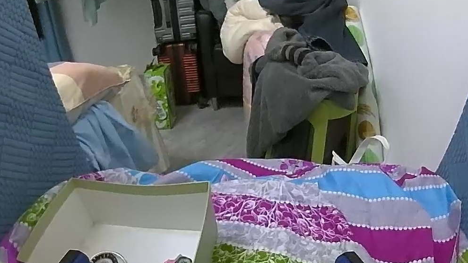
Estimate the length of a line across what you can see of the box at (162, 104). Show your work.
True size ≈ 37.4 cm
Opposite edges: (156, 65), (166, 129)
Size in the image = √((166 - 156)² + (129 - 65)²) = 65 px
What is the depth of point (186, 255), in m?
0.44
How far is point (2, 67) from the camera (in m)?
0.35
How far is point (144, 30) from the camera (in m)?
2.16
